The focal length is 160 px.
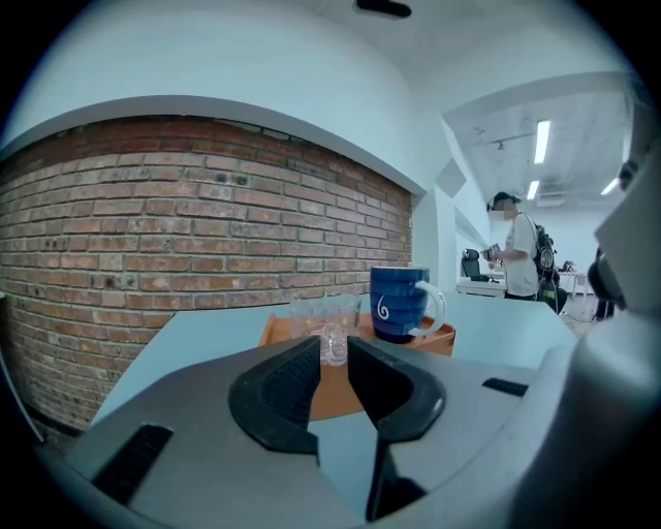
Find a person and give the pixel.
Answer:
[516, 248]

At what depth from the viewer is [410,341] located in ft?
0.555

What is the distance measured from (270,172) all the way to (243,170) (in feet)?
0.322

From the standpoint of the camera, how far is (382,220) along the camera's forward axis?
0.850 m

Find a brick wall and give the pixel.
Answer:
[155,227]

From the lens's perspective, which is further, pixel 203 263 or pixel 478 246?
pixel 478 246

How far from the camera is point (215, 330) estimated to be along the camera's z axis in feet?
0.984

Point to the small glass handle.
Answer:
(334, 347)

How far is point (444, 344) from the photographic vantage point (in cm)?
16.2

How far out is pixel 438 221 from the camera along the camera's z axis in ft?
2.930

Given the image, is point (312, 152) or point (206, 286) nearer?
point (206, 286)

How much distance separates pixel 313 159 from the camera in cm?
60.6

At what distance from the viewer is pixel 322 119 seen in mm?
474

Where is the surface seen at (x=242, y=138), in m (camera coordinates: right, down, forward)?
(-0.339, -0.464, 0.441)

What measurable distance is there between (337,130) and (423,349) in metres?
0.730

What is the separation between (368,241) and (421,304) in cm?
65.0

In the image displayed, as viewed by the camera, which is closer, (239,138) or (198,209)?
(198,209)

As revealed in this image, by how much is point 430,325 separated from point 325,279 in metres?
0.484

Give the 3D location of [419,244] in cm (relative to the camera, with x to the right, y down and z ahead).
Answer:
(59.2, -13.0, 98.5)

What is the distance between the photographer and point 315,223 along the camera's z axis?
62.2 centimetres
